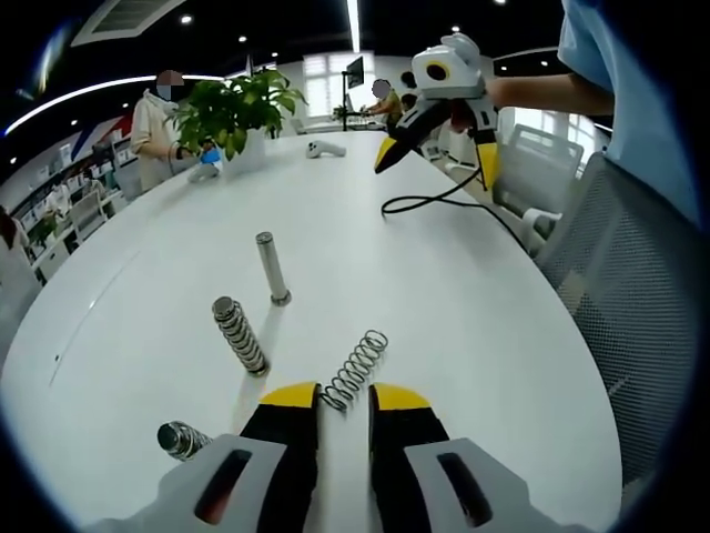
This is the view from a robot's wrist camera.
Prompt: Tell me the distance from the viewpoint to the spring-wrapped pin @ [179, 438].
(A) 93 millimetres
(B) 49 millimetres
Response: (B)

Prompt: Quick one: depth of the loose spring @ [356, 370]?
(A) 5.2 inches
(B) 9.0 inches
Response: (A)

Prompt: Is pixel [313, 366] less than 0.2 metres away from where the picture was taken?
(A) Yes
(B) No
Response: (A)

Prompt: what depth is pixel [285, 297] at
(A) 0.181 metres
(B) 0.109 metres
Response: (A)

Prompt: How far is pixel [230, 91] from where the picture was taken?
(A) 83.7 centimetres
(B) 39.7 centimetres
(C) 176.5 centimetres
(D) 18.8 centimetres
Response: (B)

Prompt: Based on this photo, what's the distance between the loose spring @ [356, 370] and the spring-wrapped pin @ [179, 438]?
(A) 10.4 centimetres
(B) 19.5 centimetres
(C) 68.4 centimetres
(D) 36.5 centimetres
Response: (A)

